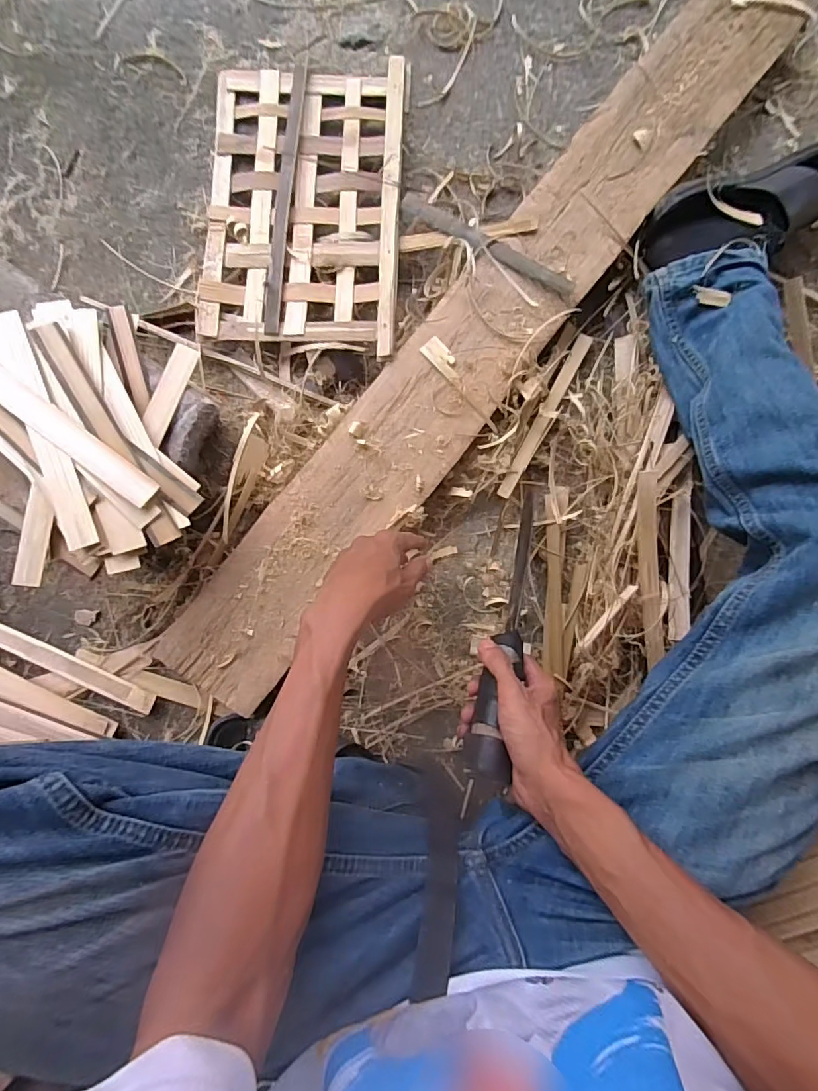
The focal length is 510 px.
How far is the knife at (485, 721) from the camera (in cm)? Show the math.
Edges: (528, 487), (494, 786)
True size parallel to the image plane ≈ 29.5 cm
Size in pixels = √((528 − 494)² + (786 − 487)²) = 301 px
Depth = focal length × true size / size in pixels = 510 × 29.5 / 301 = 50.0 cm
